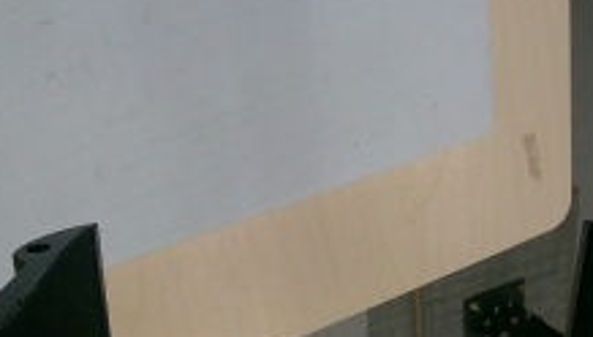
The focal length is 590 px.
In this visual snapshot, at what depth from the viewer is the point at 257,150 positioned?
373 mm

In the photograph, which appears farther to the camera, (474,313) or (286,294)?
(474,313)

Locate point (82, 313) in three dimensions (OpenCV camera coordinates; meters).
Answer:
(-0.034, 0.023, 0.090)

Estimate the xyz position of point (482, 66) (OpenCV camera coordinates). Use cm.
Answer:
(13.1, -7.1, 43.0)

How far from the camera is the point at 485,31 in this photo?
0.424 m

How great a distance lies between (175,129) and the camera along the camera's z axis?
1.147ft

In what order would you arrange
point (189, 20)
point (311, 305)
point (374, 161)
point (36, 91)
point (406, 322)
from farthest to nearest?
point (406, 322), point (311, 305), point (374, 161), point (189, 20), point (36, 91)

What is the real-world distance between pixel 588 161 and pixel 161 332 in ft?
4.412

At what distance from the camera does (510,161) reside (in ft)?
1.599

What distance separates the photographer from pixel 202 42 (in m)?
0.345

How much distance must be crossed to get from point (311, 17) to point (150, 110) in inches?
4.43

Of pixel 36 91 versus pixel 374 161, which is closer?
pixel 36 91

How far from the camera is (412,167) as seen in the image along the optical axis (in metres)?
0.448

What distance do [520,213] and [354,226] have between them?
16.1 centimetres

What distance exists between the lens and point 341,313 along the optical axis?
455mm

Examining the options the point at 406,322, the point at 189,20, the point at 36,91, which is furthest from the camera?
the point at 406,322

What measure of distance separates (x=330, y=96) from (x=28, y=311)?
32.4cm

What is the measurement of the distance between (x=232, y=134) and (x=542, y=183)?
0.287m

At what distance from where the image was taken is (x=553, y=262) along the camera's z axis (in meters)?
1.477

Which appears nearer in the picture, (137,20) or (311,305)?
(137,20)

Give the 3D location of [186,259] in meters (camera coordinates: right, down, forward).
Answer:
(-0.074, 0.061, 0.390)

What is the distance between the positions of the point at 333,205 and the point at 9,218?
21.4 centimetres

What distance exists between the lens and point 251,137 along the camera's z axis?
370mm
